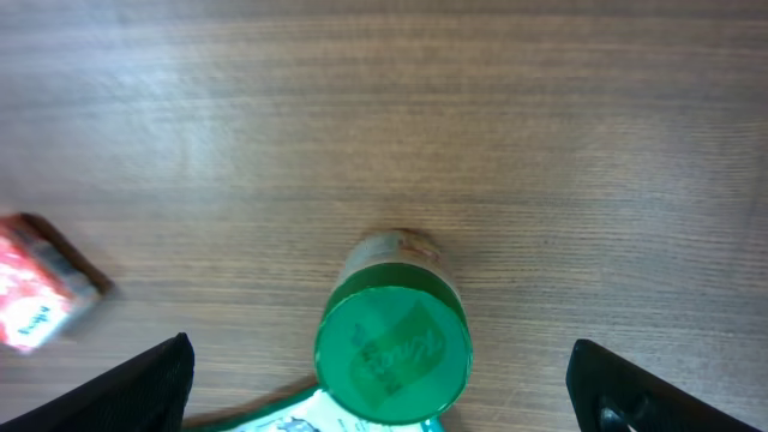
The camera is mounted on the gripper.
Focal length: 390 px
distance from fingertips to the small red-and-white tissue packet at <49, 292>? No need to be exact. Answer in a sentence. The small red-and-white tissue packet at <49, 292> lies roughly 24 cm from the fingertips.
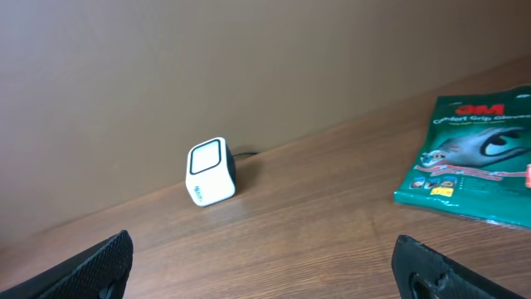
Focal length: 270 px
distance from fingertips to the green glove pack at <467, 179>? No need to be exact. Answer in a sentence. The green glove pack at <467, 179> lies roughly 32 cm from the fingertips.
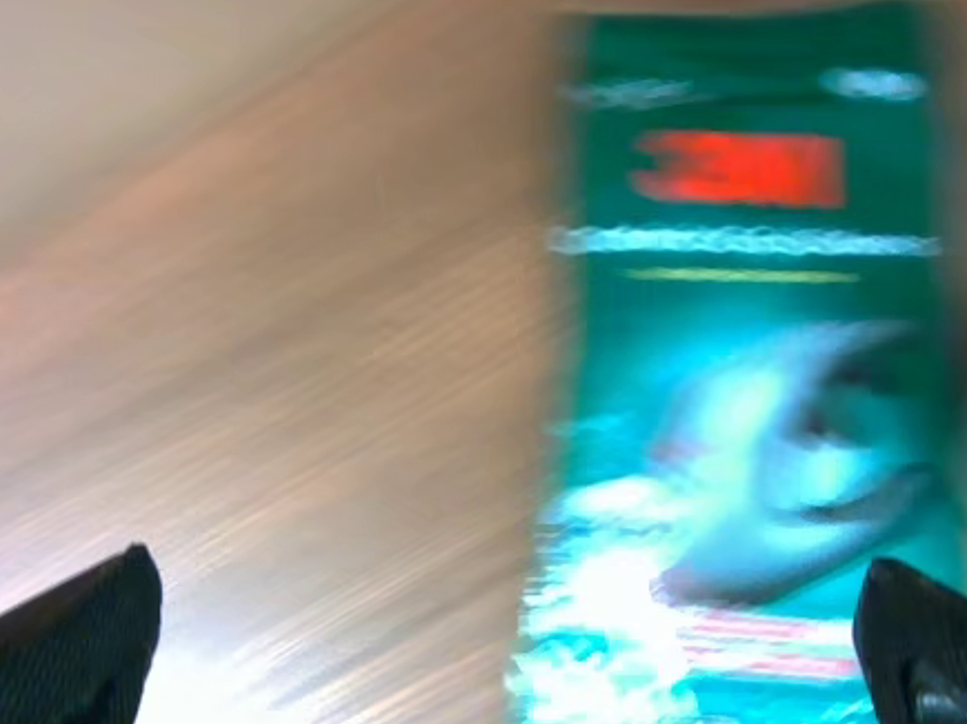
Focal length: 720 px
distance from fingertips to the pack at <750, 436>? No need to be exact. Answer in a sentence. The pack at <750, 436> lies roughly 17 cm from the fingertips.
